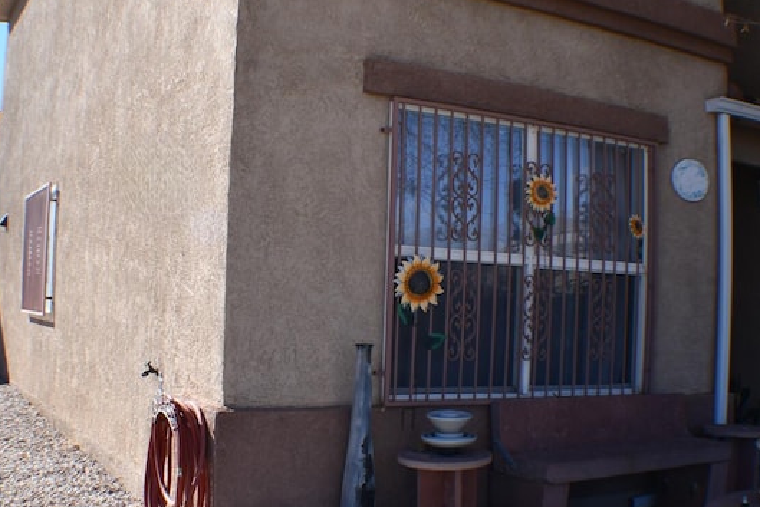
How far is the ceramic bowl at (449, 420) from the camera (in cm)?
508.2
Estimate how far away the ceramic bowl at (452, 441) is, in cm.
504.7
